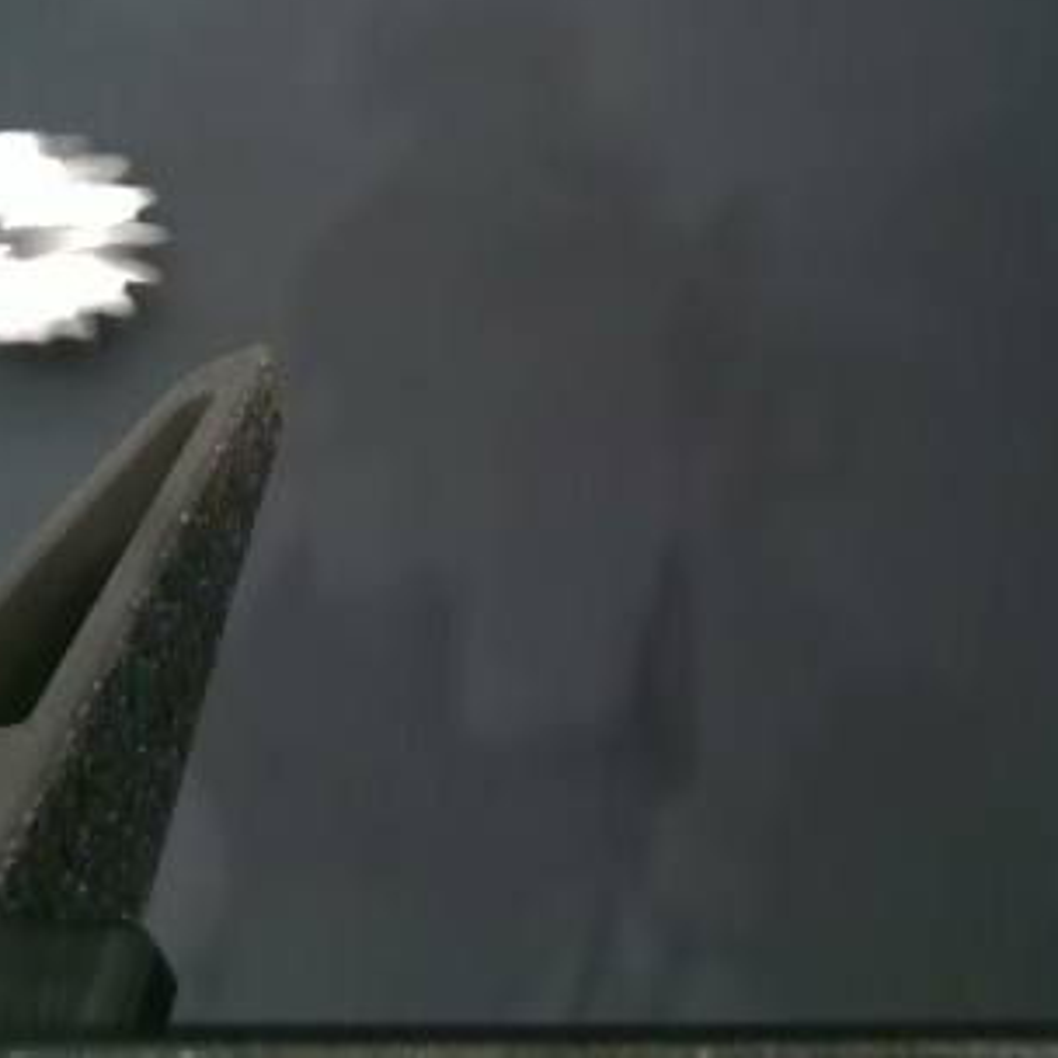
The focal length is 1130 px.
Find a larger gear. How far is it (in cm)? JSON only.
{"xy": [5, 245], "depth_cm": 27.6}
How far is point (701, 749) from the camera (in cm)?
31.3
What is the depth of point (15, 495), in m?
0.278
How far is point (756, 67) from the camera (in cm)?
33.4
